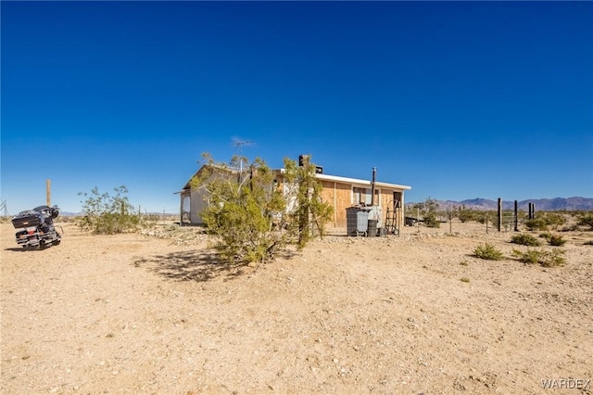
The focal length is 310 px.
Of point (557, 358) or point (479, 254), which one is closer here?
point (557, 358)

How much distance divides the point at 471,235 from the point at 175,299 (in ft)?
49.2

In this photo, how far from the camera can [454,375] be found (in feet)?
9.95

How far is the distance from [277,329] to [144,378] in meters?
1.66

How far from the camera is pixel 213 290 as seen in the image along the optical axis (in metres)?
5.59

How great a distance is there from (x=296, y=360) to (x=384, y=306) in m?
2.02

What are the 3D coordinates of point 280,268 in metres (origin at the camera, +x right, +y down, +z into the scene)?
(-0.34, 1.48, 6.45)

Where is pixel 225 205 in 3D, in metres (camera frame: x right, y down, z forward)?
(-1.38, 0.15, 6.04)

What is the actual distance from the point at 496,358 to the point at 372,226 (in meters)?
10.4

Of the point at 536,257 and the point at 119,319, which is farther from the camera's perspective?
the point at 536,257

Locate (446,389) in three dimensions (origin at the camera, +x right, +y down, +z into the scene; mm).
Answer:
(1360, 1748, 2812)

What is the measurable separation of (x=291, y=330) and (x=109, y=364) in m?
2.07

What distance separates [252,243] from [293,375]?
353cm

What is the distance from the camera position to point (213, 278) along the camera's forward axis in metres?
6.16

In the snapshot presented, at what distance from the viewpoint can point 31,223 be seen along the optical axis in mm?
9508

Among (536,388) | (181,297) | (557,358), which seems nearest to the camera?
(536,388)

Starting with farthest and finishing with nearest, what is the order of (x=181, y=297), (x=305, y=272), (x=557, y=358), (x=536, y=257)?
(x=536, y=257), (x=305, y=272), (x=181, y=297), (x=557, y=358)

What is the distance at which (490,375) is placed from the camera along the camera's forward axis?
3020 millimetres

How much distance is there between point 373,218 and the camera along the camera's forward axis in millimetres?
14219

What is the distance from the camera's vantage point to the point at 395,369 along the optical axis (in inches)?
124

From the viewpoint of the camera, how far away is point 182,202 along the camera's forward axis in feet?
78.4

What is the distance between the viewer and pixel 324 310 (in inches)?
185

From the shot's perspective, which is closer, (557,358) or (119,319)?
(557,358)
